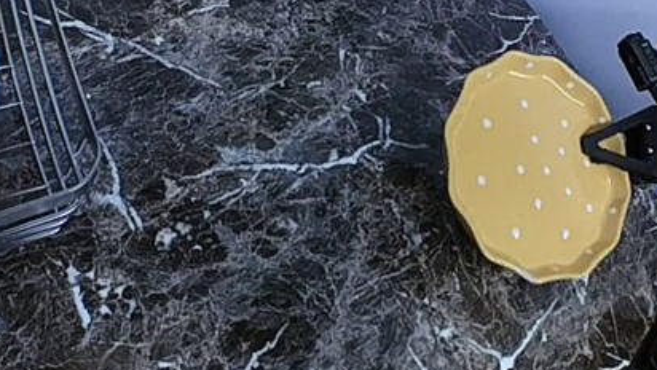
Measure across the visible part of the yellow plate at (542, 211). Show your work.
Actual span ≈ 19.1 cm
Edges: (501, 56), (566, 278)
Apparent span = sqrt((566 - 501)^2 + (278 - 56)^2) = 231 px
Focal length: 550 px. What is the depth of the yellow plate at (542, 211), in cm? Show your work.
Depth = focal length * actual span / apparent span = 550 * 19.1 / 231 = 45.5 cm
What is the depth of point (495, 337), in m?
0.426
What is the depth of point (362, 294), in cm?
38.8
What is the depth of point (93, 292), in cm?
29.2
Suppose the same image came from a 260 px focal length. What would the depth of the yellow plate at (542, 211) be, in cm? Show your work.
Depth = focal length * actual span / apparent span = 260 * 19.1 / 231 = 21.5 cm
